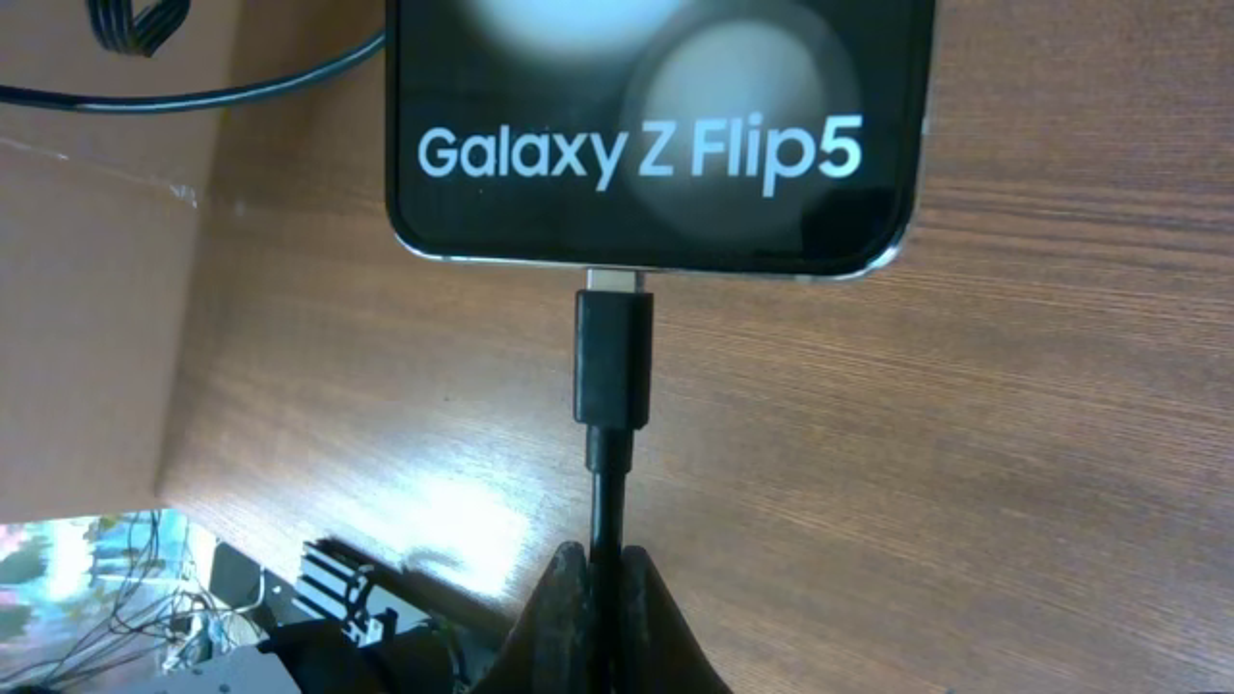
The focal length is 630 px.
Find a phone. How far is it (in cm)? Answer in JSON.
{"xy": [627, 133], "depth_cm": 8.0}
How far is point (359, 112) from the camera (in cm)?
63.9
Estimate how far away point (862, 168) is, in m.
0.07
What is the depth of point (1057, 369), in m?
0.31
